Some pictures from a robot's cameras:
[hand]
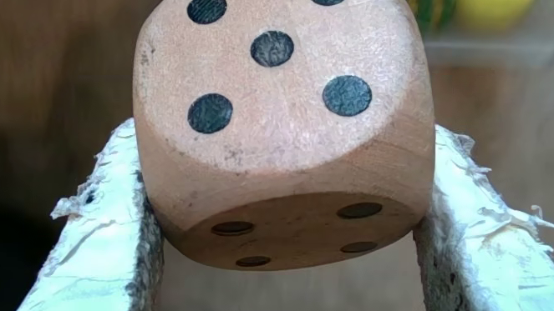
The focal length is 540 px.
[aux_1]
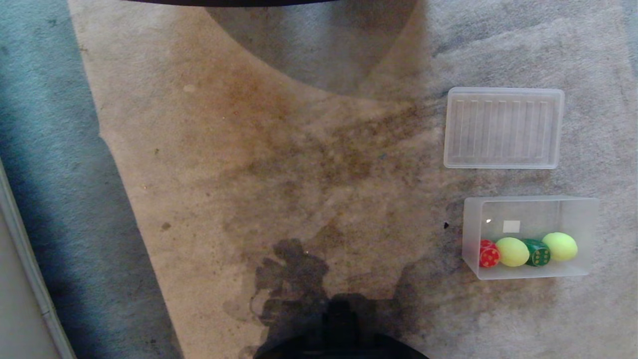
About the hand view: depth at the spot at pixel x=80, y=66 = 49.0 cm.
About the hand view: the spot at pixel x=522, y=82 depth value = 51.6 cm.
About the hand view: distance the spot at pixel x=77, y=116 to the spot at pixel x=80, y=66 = 4.9 cm.
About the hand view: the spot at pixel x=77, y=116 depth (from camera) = 50.6 cm.
